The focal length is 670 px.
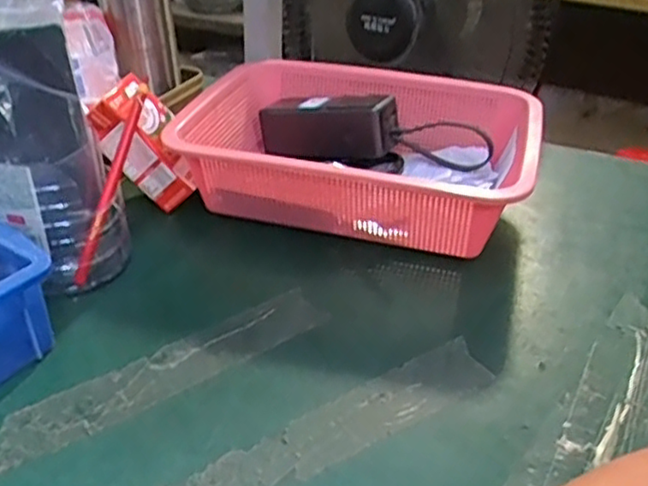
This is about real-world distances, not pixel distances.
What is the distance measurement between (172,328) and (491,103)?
356 millimetres

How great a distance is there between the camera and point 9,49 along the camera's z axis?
0.466 metres

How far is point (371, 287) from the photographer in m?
0.518

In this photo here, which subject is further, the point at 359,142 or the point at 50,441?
the point at 359,142

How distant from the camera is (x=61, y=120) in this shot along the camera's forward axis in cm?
48.6

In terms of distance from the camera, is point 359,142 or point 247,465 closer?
point 247,465

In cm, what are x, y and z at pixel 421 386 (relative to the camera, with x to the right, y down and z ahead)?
(6.3, 9.2, 43.2)

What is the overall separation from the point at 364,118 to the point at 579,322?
24.8 cm

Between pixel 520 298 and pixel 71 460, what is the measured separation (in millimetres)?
327

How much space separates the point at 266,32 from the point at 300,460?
0.451 metres

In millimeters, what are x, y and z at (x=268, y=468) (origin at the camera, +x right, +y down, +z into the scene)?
(-31, 127, 379)

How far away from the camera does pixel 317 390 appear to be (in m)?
0.430

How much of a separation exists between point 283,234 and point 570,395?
264 mm

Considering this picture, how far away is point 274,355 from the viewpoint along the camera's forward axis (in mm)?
453

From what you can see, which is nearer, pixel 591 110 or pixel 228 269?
pixel 228 269

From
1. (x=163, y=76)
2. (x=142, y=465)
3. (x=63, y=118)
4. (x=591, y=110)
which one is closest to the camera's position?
(x=142, y=465)

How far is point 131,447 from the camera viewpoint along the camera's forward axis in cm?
38.9

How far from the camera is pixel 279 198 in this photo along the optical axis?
0.546m

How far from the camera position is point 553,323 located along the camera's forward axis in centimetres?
48.1

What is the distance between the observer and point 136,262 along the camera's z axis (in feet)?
1.784

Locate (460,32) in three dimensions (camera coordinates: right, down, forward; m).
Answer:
(0.166, -0.257, 0.822)

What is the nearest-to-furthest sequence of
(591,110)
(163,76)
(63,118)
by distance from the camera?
(63,118), (163,76), (591,110)
